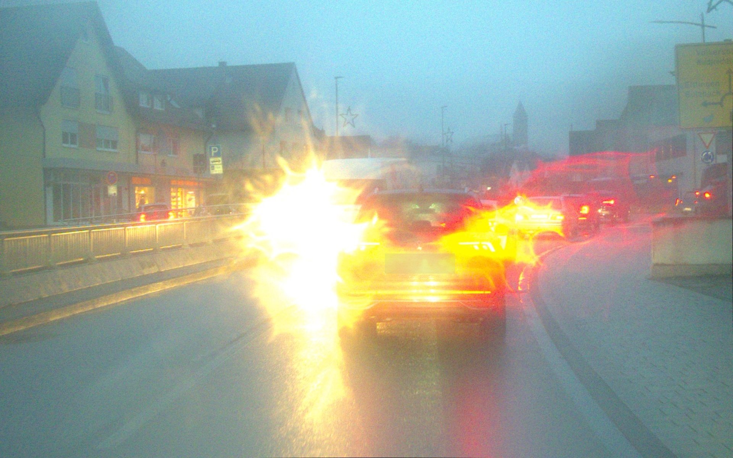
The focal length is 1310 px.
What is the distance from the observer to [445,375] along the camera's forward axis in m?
13.0

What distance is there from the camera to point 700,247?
72.0 ft

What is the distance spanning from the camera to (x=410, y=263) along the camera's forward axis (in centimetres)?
1312

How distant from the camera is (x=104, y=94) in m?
72.0

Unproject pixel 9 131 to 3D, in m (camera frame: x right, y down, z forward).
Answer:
(-18.23, -4.76, 67.25)

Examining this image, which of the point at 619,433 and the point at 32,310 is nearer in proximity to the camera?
the point at 619,433

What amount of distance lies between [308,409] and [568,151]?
46.0ft

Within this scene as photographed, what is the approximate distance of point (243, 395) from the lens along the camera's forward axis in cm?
1047

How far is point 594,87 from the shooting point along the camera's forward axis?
2288 cm

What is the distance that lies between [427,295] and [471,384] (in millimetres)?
969

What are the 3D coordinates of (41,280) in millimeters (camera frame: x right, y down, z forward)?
(-4779, 821, 19371)

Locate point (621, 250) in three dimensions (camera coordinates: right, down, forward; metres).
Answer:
(4.50, 0.46, 22.89)

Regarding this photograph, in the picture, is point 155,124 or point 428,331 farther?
point 155,124

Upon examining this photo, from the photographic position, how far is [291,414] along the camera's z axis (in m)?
9.41

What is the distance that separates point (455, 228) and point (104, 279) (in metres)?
10.5

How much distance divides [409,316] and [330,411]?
3.42 meters

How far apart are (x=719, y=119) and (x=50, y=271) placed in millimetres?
11441

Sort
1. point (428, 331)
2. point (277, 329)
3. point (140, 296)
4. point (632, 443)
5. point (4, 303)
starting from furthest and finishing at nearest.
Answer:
point (140, 296) > point (4, 303) > point (277, 329) > point (428, 331) > point (632, 443)

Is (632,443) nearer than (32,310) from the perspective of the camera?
Yes

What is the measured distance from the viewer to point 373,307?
43.1 feet

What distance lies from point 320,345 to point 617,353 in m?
3.00

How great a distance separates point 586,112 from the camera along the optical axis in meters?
23.0

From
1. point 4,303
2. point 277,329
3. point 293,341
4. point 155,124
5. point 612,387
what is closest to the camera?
point 612,387
